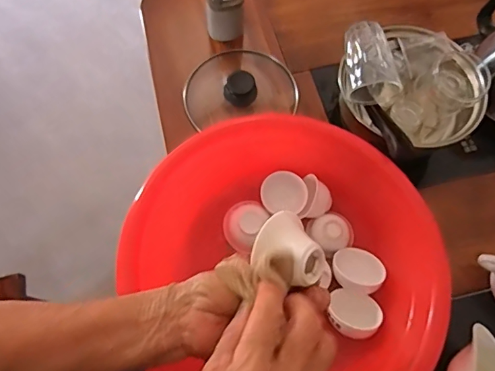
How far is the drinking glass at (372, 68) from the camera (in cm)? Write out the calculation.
Opposite edges: (355, 23), (377, 103)
Physical size: about 9.6 cm
Apparent size = sqrt((377 - 355)^2 + (103 - 23)^2) = 83 px
Focal length: about 450 px
Distance from the camera = focal length * physical size / apparent size = 450 * 9.6 / 83 = 52.0 cm
